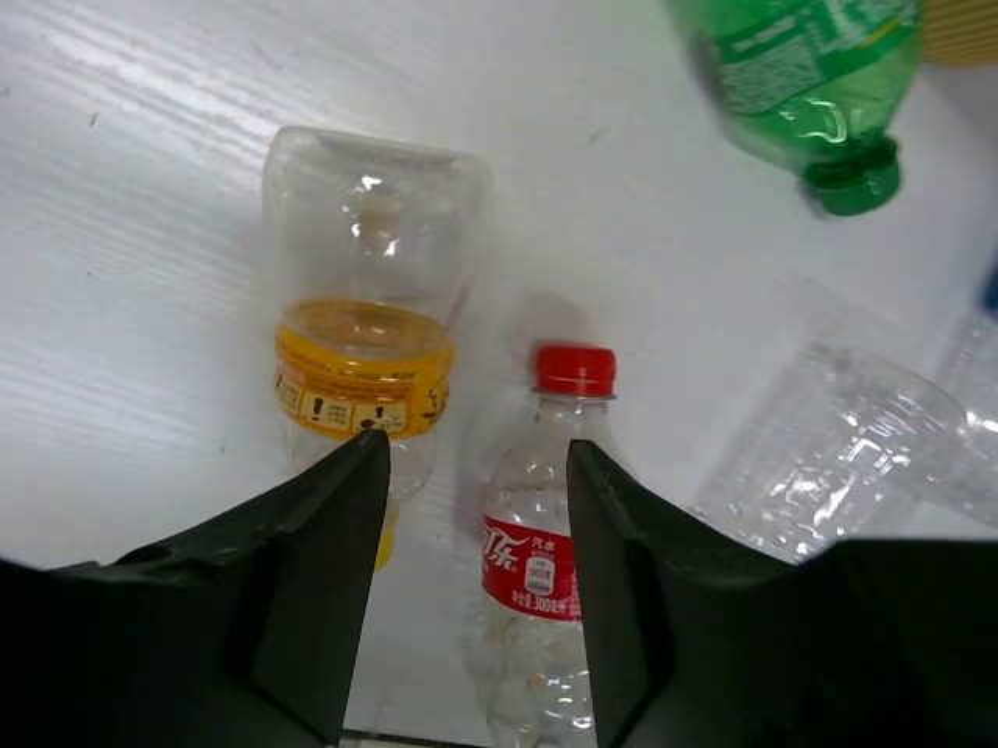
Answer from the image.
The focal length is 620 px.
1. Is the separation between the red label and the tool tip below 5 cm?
no
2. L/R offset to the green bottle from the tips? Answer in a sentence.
In the left-right direction, the green bottle is displaced from the claw by 10.7 cm to the right.
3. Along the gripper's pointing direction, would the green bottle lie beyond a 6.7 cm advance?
yes
